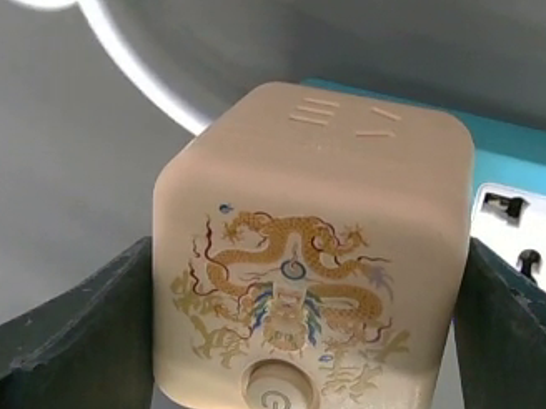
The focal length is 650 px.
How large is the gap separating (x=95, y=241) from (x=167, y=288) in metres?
0.174

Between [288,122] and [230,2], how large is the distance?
7.6cm

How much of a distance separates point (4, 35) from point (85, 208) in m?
0.077

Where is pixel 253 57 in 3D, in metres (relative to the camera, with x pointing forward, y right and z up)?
(0.205, -0.006, 0.047)

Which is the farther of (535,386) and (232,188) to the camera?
(232,188)

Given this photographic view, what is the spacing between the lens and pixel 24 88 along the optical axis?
0.839ft

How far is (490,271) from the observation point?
0.378ft

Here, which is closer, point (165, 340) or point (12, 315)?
point (165, 340)

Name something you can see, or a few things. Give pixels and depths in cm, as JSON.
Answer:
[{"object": "tan cube plug", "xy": [312, 265], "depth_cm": 11.7}]

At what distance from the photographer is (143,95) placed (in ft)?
0.763

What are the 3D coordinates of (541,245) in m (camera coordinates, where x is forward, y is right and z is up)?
(0.164, 0.069, -0.011)

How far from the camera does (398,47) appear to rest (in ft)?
0.600

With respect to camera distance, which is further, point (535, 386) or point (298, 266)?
point (298, 266)

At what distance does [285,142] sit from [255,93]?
2.9cm

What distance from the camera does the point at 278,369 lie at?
5.02 inches

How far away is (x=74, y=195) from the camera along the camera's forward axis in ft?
0.917

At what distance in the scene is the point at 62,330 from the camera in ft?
0.310

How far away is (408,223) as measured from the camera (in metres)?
0.110
